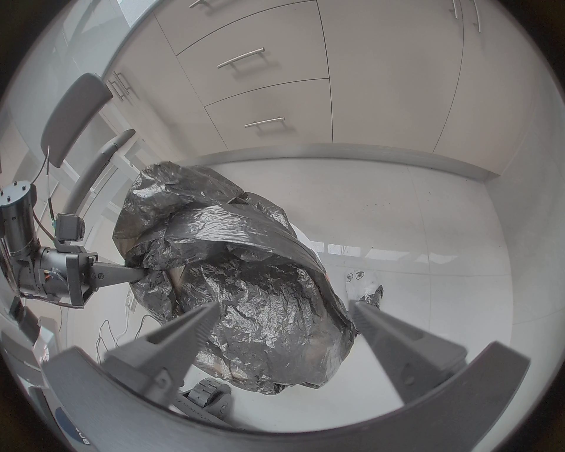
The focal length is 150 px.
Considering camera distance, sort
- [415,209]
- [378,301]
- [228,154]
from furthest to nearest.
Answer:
1. [228,154]
2. [415,209]
3. [378,301]

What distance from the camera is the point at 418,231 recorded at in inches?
15.10

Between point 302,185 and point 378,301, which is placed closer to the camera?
point 378,301

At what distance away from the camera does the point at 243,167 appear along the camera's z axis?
724 mm

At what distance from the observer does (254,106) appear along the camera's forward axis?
42.9cm

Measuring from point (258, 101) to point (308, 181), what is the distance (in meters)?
0.339

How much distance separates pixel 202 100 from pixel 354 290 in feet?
2.519

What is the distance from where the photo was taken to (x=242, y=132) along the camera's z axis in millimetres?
536

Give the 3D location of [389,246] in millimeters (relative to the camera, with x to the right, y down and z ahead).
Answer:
(314, 60, 391)

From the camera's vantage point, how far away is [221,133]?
552mm

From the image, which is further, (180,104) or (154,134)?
(154,134)

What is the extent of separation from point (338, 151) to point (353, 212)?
280 mm

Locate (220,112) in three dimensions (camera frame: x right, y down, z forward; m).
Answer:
(-0.230, -0.420, 0.463)

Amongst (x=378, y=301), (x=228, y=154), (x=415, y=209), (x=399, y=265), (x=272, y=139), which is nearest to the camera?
(x=378, y=301)

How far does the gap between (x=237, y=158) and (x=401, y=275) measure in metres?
0.852

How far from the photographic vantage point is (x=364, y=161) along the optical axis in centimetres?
56.5

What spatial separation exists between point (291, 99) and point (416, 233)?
1.862 ft

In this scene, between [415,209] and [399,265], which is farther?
[415,209]

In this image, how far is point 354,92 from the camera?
31.7cm

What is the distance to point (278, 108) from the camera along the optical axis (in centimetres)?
42.2

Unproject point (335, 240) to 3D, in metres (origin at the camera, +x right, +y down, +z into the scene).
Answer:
(0.158, 0.044, 0.442)

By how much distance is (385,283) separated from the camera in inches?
13.71

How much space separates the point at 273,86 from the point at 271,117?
11.0 cm
